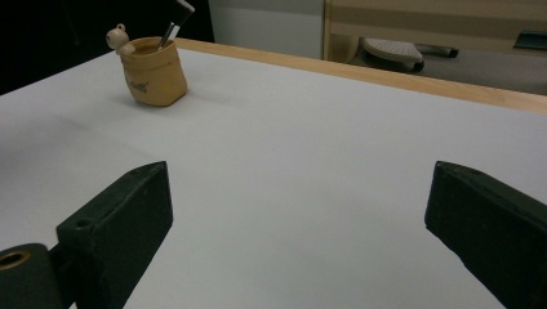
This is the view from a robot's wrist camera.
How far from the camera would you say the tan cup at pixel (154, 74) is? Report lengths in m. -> About 0.369 m from the camera.
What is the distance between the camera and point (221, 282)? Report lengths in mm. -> About 201 mm.
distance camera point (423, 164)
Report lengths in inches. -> I'd say 11.0 in.
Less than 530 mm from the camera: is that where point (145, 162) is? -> Yes.
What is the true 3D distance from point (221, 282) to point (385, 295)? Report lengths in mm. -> My estimate is 113 mm.
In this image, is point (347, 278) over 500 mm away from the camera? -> No.
